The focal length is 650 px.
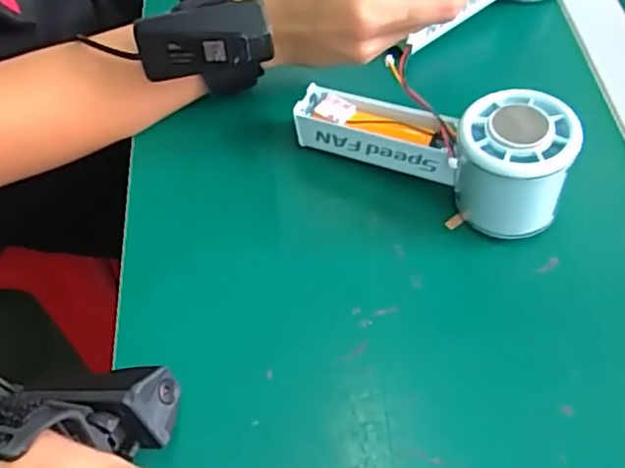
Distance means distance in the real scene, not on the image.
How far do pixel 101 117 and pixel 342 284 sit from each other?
168 millimetres

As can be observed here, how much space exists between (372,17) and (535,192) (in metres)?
0.13

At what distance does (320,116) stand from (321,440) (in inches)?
6.98

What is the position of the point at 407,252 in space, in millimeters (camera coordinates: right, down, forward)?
(51, 10, 349)

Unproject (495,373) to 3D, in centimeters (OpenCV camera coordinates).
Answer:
(8.7, 6.6, 30.8)

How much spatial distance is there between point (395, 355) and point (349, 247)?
2.65 inches

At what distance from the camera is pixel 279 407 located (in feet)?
1.00

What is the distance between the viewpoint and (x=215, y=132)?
16.12 inches

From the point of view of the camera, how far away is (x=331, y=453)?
29.1 cm

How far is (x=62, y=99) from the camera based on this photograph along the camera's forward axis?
0.36m

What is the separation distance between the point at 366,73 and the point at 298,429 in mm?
223

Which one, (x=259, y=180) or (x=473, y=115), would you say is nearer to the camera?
(x=473, y=115)

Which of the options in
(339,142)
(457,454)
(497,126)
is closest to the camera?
(457,454)

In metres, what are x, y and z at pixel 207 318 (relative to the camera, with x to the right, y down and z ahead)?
(-0.055, 0.044, 0.339)

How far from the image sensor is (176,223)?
37.2cm

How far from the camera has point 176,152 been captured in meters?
0.40

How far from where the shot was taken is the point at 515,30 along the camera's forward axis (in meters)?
0.46

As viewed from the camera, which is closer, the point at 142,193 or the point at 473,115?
the point at 473,115

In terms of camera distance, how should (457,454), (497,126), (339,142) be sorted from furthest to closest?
(339,142) > (497,126) > (457,454)

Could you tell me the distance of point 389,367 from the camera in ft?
1.03

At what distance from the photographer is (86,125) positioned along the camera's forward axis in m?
0.37

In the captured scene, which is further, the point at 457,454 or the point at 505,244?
the point at 505,244

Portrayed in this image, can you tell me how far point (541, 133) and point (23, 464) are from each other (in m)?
0.26
